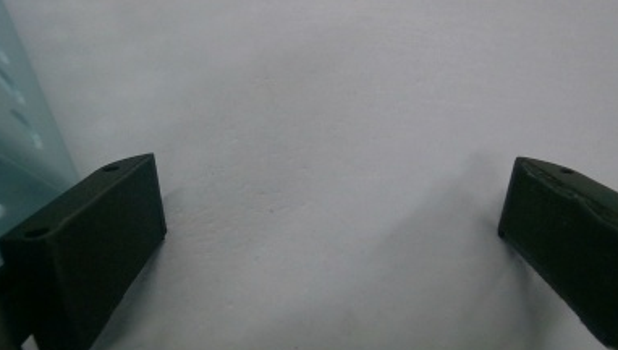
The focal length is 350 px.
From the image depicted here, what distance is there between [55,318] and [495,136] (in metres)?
0.122

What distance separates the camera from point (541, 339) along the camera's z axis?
8.8 centimetres

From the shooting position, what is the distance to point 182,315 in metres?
0.087

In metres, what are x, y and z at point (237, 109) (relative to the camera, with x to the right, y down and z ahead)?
(-0.023, -0.021, 0.113)

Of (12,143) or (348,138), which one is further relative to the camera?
(348,138)

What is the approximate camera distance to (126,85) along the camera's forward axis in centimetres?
11.6

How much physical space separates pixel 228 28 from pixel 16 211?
8.7cm

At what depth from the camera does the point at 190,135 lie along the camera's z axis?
0.109 m

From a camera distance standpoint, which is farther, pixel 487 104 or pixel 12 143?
pixel 487 104

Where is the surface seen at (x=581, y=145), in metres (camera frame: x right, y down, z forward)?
(0.089, -0.010, 0.113)

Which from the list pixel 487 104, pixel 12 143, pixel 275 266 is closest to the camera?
pixel 12 143

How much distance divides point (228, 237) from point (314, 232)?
0.024m

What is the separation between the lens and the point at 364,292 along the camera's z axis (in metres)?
0.091

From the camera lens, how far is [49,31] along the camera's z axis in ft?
0.407

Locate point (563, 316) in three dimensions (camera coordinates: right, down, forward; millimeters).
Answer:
(67, 37, 91)

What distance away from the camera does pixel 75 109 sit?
0.111 meters

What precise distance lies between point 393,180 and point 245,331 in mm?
58

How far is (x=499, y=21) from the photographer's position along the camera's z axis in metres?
0.136

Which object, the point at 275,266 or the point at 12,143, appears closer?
the point at 12,143

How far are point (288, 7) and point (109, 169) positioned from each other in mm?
91

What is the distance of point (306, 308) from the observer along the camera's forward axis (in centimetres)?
8.9

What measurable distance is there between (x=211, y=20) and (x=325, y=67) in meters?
0.047

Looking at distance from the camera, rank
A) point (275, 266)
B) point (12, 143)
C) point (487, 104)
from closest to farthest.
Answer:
1. point (12, 143)
2. point (275, 266)
3. point (487, 104)
